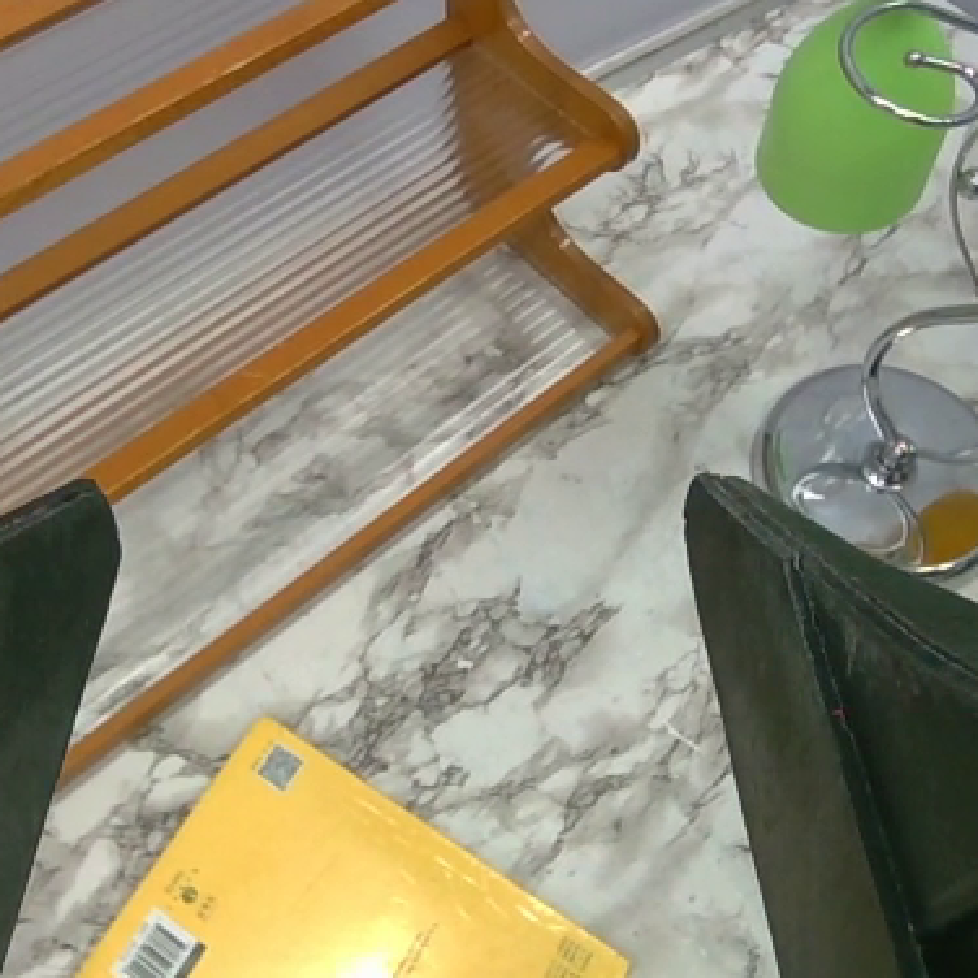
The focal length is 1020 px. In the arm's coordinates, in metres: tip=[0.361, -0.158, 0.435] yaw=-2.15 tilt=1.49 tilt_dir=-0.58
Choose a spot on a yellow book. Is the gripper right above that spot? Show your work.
Yellow book: at (297, 877)
Going straight down, the gripper lands at: (452, 903)
Gap right in the picture ≈ -0.075 m
Gap up in the picture ≈ 0.012 m
Picture right, in the arm's axes = (cos(yaw), sin(yaw)) = (cos(-2.15), sin(-2.15)) = (-0.547, -0.837)
Picture up, in the arm's axes = (-sin(yaw), cos(yaw)) = (0.837, -0.547)
Move = gap right × picture right + gap up × picture up = -0.075 × (-0.547, -0.837) + 0.012 × (0.837, -0.547) = (0.051, 0.056) m
New position = tip + move = (0.361, -0.158) + (0.051, 0.056) = (0.412, -0.102) m
Distance to move = √(0.051² + 0.056²) = 0.076 m
Lined up (within 0.02 m)? 0.076 ≥ 0.02, so no
